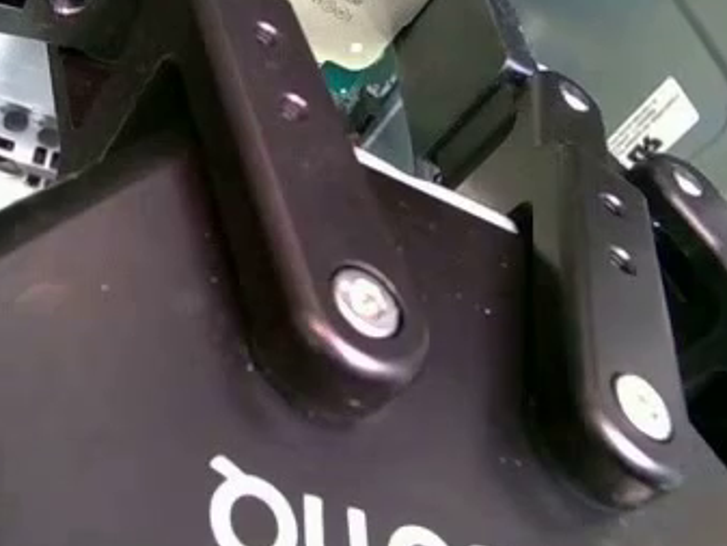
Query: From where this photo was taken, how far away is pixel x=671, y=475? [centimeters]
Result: Its depth is about 7.2 centimeters.
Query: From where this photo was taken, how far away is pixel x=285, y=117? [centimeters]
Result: Its depth is about 7.2 centimeters.
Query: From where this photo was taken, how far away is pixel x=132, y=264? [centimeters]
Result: Its depth is about 6.1 centimeters.
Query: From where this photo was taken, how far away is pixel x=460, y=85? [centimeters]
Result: Its depth is about 12.8 centimeters.
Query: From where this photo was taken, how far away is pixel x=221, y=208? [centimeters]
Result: Its depth is about 6.8 centimeters.
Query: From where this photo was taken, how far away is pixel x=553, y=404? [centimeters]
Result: Its depth is about 7.4 centimeters.
